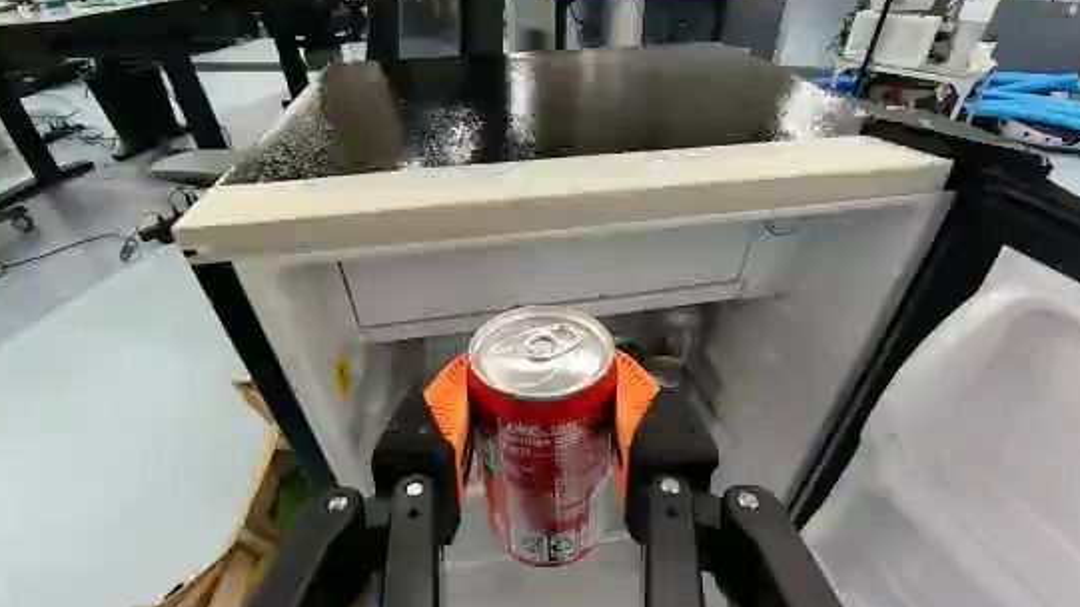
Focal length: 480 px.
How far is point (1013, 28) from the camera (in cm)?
263.4
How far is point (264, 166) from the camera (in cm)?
29.3
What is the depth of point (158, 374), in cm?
126.9
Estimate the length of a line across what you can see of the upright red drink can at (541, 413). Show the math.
True size ≈ 11.1 cm
Opposite edges: (541, 308), (541, 564)
Size in pixels = 564 − 308 = 256 px
